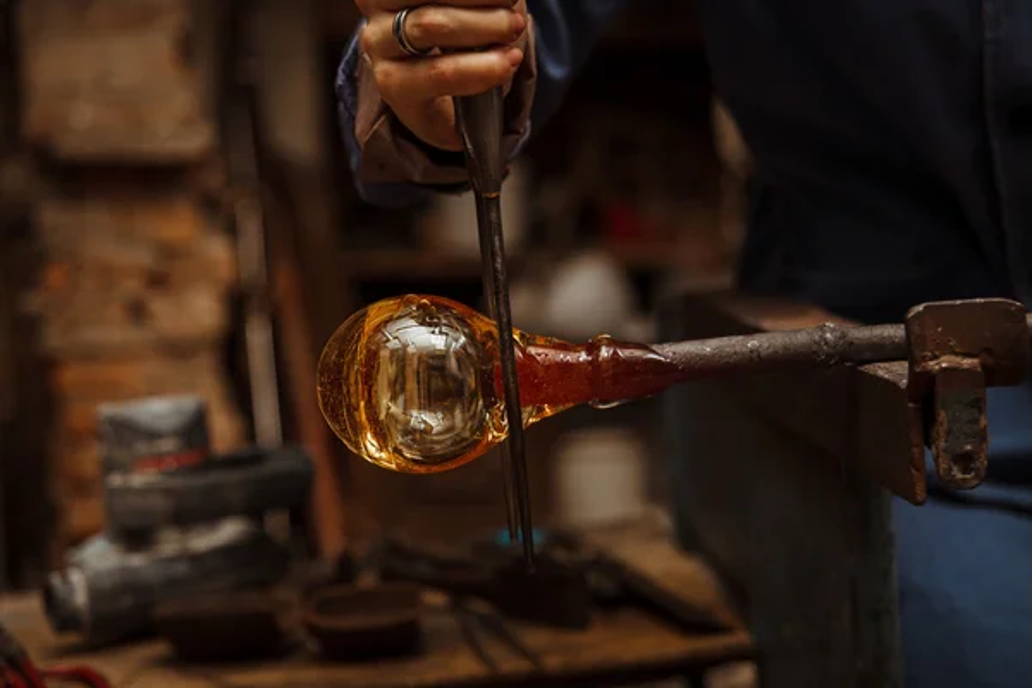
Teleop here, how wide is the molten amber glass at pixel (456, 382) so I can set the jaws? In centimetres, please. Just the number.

7.7

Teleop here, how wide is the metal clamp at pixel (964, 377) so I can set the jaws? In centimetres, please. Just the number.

5.3

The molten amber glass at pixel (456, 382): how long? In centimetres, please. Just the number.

17.4

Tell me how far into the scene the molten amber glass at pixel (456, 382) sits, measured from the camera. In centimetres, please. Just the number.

86.9

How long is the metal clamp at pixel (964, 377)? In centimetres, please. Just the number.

9.1

